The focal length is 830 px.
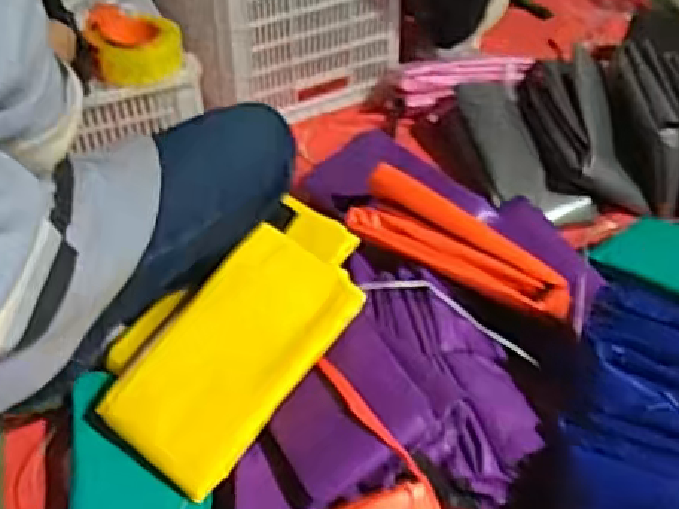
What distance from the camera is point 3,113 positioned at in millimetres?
684

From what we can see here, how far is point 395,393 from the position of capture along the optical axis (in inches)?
36.39

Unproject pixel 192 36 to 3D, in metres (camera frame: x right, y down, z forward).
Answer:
(-0.286, -0.417, 1.640)

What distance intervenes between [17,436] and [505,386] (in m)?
0.632

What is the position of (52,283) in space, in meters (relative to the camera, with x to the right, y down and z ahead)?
(-0.251, 0.027, 0.718)

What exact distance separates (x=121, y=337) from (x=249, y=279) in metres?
0.233

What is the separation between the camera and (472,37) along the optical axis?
182.7cm

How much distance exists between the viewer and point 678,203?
1.387 metres

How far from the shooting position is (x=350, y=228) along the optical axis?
1.123m

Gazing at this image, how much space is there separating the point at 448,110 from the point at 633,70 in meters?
0.326

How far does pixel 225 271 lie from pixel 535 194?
27.26 inches

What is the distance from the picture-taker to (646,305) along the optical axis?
3.367ft

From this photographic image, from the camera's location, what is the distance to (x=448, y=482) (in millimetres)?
911

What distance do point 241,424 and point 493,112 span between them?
2.709 ft

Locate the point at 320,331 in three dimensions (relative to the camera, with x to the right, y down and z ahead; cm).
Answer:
(-2.3, 9.2, 97.1)

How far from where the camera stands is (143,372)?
0.952 meters

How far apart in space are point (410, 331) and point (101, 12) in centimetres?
62.0

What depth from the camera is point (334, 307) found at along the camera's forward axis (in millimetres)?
971
